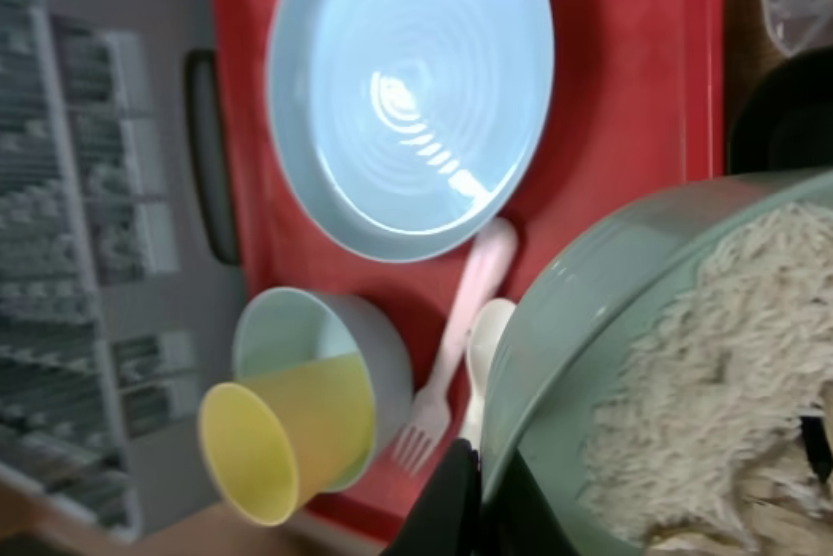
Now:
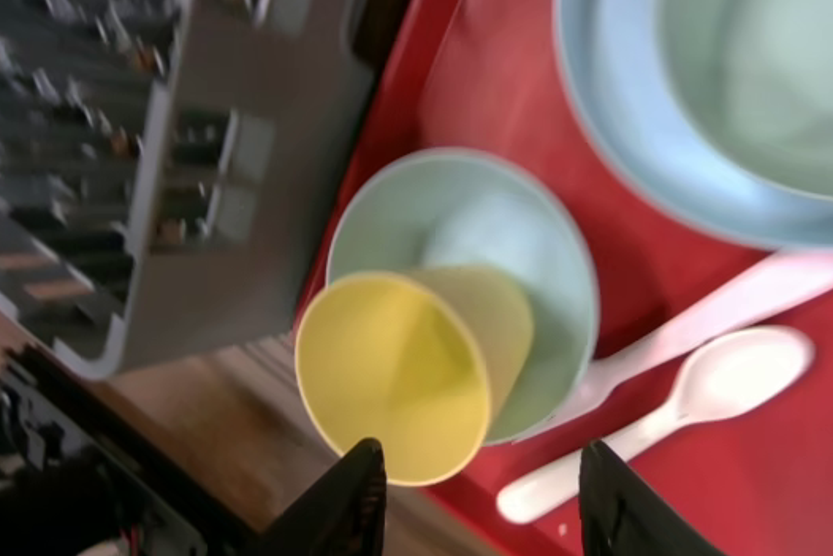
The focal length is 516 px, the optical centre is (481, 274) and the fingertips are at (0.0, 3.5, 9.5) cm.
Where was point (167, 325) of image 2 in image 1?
[169, 486]
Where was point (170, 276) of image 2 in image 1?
[157, 451]
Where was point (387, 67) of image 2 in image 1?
[244, 254]
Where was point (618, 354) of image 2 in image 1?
[432, 374]
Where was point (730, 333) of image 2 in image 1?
[475, 319]
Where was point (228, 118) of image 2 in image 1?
[156, 338]
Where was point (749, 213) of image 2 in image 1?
[437, 229]
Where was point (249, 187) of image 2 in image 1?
[189, 373]
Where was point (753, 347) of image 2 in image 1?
[491, 320]
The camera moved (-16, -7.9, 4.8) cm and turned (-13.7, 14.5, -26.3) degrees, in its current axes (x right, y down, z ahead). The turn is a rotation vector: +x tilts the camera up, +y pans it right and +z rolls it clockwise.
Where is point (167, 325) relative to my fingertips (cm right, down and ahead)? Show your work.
Same point in image 1: (169, 486)
Lens distortion: small
Without the rotation = (169, 486) rotated by (13.7, -14.5, 26.3) degrees = (-76, 169)
Disparity in x = -76 - 167 = -243 px
Pixels from centre = -76 - 481 = -557 px
Depth = (focal length * move right - pixels from centre * move ahead) / disparity = (516 * (-16) - (-557) * 4.8) / (-243) = (-8256 - (-2673.6)) / (-243) = -5582.4 / (-243) = 23.0 cm
Right of the camera ~ -14.2 cm
Down from the camera ~ 2.3 cm
From the fingertips = (right, down, depth) - fingertips = (-14.2, 2.3, 23.0) - (0.0, 3.5, 9.5) = (-14.2, -1.2, 13.5) cm
Between the fingers? no
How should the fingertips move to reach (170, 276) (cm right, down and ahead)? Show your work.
Same point in image 1: (157, 451)
Lens distortion: small
Without the rotation = (157, 451) rotated by (13.7, -14.5, 26.3) degrees = (-81, 123)
Disparity in x = -81 - 170 = -251 px
Pixels from centre = -81 - 481 = -562 px
Depth = (focal length * move right - pixels from centre * move ahead) / disparity = (516 * (-16) - (-562) * 4.8) / (-251) = (-8256 - (-2697.6)) / (-251) = -5558.4 / (-251) = 22.1 cm
Right of the camera = (x - centre x) * depth / focal length = (170 - 481) * 22.1 / 516 = -13.3 cm
Down from the camera = (y - centre y) * depth / focal length = (276 - 274) * 22.1 / 516 = 0.1 cm
From the fingertips = (right, down, depth) - fingertips = (-13.3, 0.1, 22.1) - (0.0, 3.5, 9.5) = (-13.3, -3.4, 12.6) cm
Between the fingers? no
